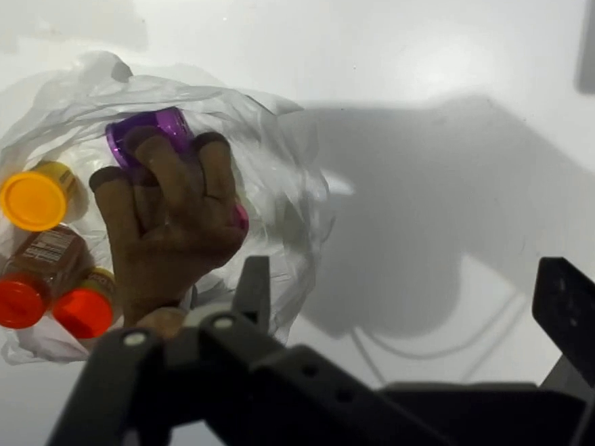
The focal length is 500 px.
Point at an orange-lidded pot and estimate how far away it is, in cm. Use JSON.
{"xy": [32, 200], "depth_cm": 40.8}
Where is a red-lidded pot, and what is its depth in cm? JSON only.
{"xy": [82, 312], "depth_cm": 44.8}
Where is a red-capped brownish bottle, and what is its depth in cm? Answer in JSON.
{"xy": [49, 257], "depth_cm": 41.6}
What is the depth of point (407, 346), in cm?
58.3
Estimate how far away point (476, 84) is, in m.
0.471
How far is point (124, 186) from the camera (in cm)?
37.9
